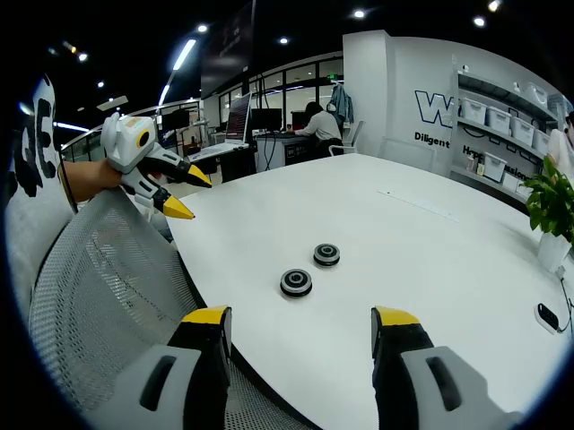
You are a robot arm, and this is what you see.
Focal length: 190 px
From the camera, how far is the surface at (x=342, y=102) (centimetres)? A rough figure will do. The picture puts the surface at (x=342, y=102) at a depth of 216 cm.
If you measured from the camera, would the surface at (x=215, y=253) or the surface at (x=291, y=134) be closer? The surface at (x=215, y=253) and the surface at (x=291, y=134) differ in depth, and the closer of them is the surface at (x=215, y=253).
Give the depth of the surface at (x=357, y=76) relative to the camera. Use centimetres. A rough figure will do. Seen from the camera, the surface at (x=357, y=76) lies at a depth of 197 cm.
